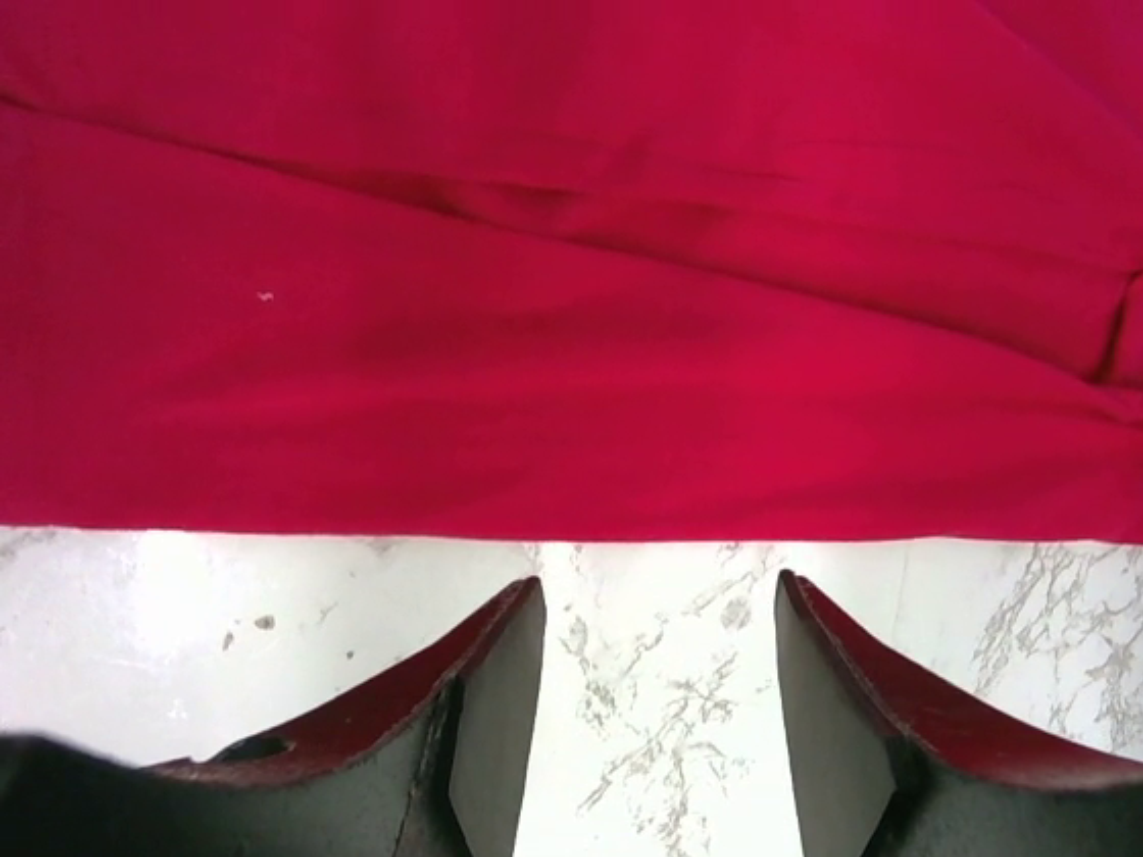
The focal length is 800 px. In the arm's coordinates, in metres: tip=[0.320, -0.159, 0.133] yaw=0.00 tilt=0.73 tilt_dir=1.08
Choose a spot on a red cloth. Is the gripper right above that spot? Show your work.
Red cloth: at (586, 270)
Where the gripper would land: (513, 465)
Gap right in the picture ~ 0.025 m
Gap up in the picture ~ 0.061 m
Picture right, in the arm's axes = (cos(yaw), sin(yaw)) = (cos(0.00), sin(0.00)) = (1.000, 0.000)
Picture up, in the arm's axes = (-sin(yaw), cos(yaw)) = (0.000, 1.000)
Move = gap right * picture right + gap up * picture up = 0.025 * (1.000, 0.000) + 0.061 * (0.000, 1.000) = (0.025, 0.061) m
Goal = tip + move = (0.320, -0.159) + (0.025, 0.061) = (0.345, -0.098) m
Length of the move = sqrt(0.025**2 + 0.061**2) = 0.066 m
Lined up (within 0.02 m)? 0.066 >= 0.02, so no
